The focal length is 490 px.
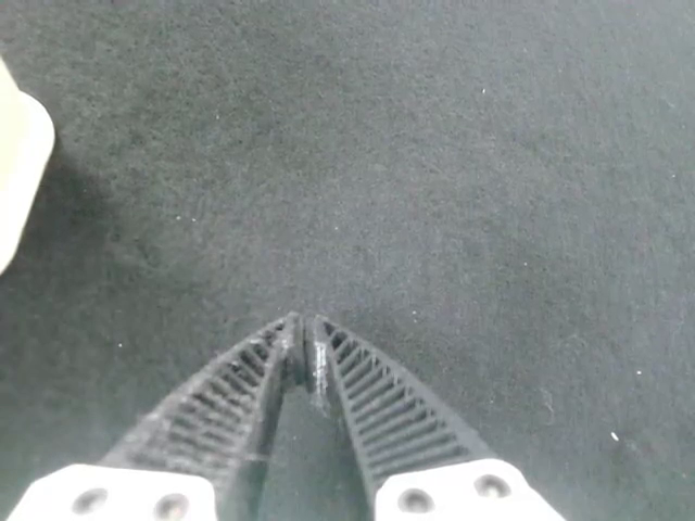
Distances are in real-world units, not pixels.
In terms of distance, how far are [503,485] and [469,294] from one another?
130 millimetres

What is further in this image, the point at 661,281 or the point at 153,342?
the point at 661,281

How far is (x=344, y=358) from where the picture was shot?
0.120 meters

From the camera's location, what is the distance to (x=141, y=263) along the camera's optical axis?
0.170 meters

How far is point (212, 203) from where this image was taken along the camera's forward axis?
185mm

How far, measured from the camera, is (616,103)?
270 millimetres

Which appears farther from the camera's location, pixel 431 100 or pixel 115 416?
pixel 431 100

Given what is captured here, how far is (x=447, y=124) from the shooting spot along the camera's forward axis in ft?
0.759

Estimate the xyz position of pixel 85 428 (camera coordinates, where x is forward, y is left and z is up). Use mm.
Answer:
(150, 84, -51)

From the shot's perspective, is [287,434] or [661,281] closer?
[287,434]

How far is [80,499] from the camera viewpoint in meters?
0.073

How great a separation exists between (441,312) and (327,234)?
5.6 cm

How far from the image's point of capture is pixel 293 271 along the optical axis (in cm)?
18.6

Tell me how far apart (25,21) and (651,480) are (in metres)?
0.311

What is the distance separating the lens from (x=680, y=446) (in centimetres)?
21.3

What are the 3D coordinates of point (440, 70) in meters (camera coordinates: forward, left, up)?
(0.241, -0.039, 0.094)

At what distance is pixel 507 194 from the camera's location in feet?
0.749

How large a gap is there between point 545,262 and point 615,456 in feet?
0.279

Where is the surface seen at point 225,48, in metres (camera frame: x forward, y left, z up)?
(0.210, 0.057, 0.091)

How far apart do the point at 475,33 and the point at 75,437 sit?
0.251 metres

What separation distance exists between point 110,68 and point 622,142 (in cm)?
24.8
